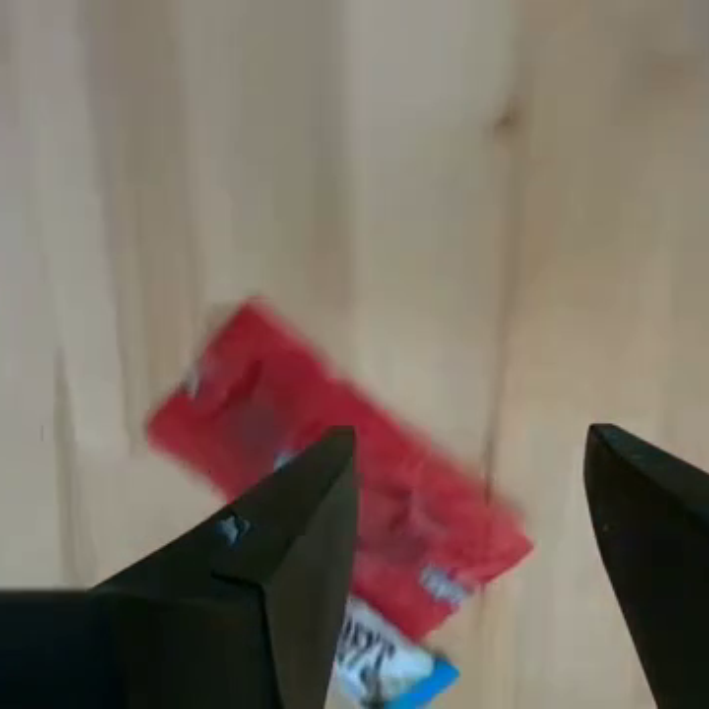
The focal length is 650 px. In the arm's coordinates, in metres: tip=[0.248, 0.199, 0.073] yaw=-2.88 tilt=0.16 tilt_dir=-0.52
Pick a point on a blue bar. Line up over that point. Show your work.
Blue bar: pixel (375, 666)
Spot straight below the gripper: (496, 348)
Error right in the image ≈ -0.035 m
Error up in the image ≈ -0.100 m
Image right, in the arm's axes = (cos(yaw), sin(yaw)) = (cos(-2.88), sin(-2.88)) = (-0.966, -0.259)
Image up, in the arm's axes = (-sin(yaw), cos(yaw)) = (0.259, -0.966)
Move = error right · image right + error up · image up = -0.035 · (-0.966, -0.259) + (-0.100) · (0.259, -0.966) = (0.008, 0.106) m
Target = tip + move = (0.248, 0.199) + (0.008, 0.106) = (0.256, 0.305) m
Distance to move = √(0.008² + 0.106²) = 0.106 m
Lined up before the move (within 0.02 m)? 0.106 ≥ 0.02, so no
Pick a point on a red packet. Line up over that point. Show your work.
Red packet: pixel (396, 489)
Spot straight below the gripper: (496, 348)
Error right in the image ≈ -0.029 m
Error up in the image ≈ -0.044 m
Image right, in the arm's axes = (cos(yaw), sin(yaw)) = (cos(-2.88), sin(-2.88)) = (-0.966, -0.259)
Image up, in the arm's axes = (-sin(yaw), cos(yaw)) = (0.259, -0.966)
Move = error right · image right + error up · image up = -0.029 · (-0.966, -0.259) + (-0.044) · (0.259, -0.966) = (0.017, 0.050) m
Target = tip + move = (0.248, 0.199) + (0.017, 0.050) = (0.265, 0.249) m
Distance to move = √(0.017² + 0.050²) = 0.053 m
Lined up before the move (within 0.02 m)? 0.053 ≥ 0.02, so no
